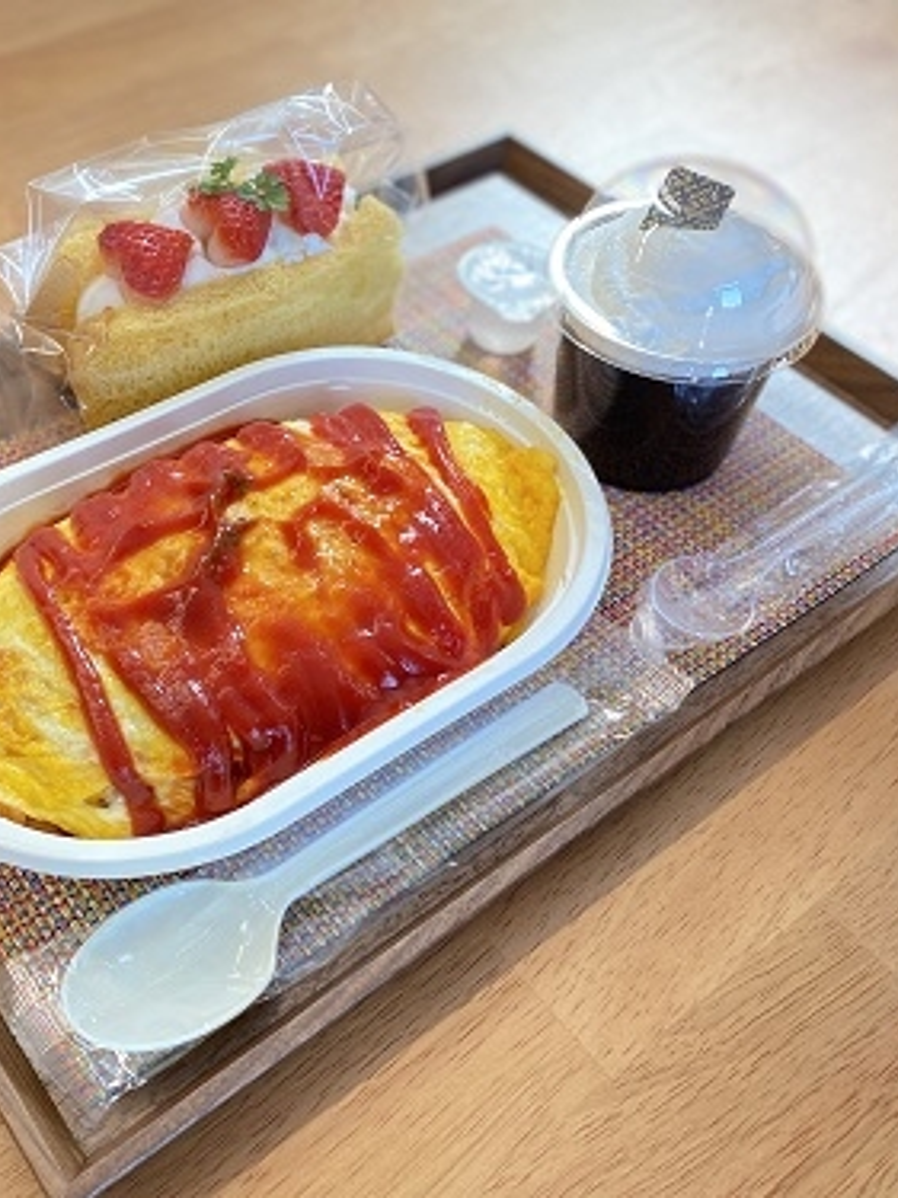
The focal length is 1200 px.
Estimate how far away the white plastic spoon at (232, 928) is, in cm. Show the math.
Edges: (60, 988), (590, 710)
Real span across the view ≈ 15.3 cm
Apparent span = √((590 − 60)² + (988 − 710)²) = 598 px
Distance from the camera = focal length × real span ÷ apparent span = 1200 × 15.3 ÷ 598 = 30.7 cm
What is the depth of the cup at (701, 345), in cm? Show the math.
Edges: (685, 157), (685, 489)
Real span across the view ≈ 10.8 cm
Apparent span = 489 − 157 = 332 px
Distance from the camera = focal length × real span ÷ apparent span = 1200 × 10.8 ÷ 332 = 39.0 cm
